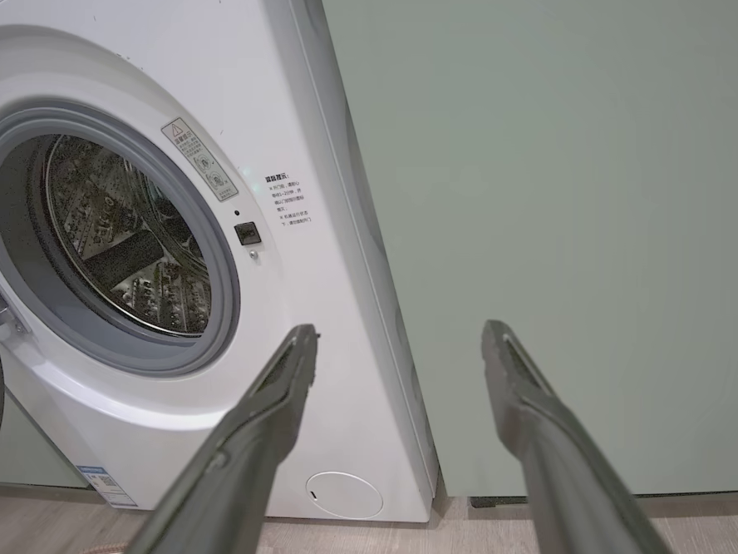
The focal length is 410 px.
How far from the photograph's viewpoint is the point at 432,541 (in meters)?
0.57

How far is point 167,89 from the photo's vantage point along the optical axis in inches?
13.35

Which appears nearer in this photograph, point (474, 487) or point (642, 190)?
point (642, 190)

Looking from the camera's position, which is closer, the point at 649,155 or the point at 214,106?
the point at 649,155

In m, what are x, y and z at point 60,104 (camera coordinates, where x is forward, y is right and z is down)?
(0.392, -0.294, -0.164)

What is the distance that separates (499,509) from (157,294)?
62.6cm

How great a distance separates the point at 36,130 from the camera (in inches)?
16.11

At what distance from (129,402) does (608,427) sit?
0.63 meters

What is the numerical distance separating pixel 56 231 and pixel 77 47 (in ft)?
1.03

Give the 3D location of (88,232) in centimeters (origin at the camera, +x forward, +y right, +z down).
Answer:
(64.2, -42.9, -6.8)

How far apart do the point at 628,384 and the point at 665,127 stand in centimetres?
25.1

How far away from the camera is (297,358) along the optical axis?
9.0 cm

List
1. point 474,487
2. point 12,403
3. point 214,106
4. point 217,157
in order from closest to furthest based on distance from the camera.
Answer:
1. point 214,106
2. point 217,157
3. point 474,487
4. point 12,403

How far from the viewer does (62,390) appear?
0.59 metres

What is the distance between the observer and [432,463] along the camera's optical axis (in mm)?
564

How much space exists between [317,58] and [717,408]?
506 mm

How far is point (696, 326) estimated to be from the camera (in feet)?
1.14

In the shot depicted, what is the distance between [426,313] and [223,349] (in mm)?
268

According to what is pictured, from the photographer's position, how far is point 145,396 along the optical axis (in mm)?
585

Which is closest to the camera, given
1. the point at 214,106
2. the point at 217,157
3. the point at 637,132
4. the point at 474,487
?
the point at 637,132

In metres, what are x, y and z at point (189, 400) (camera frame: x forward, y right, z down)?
(0.567, -0.241, 0.169)

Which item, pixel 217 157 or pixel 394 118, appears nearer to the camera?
pixel 394 118

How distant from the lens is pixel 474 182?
0.33m
